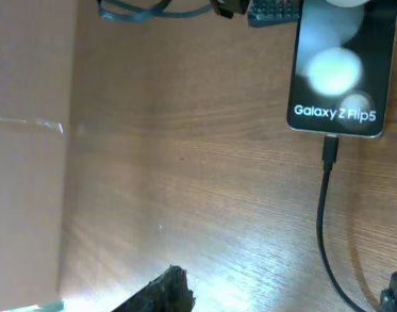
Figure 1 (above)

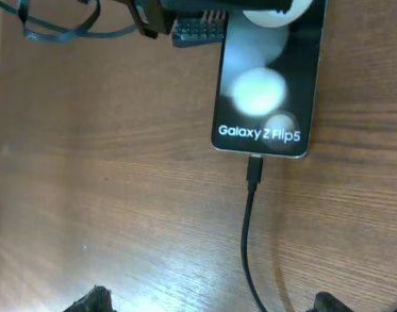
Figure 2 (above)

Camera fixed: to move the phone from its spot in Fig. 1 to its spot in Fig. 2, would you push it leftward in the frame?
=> Yes.
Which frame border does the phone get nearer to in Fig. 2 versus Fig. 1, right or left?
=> Left.
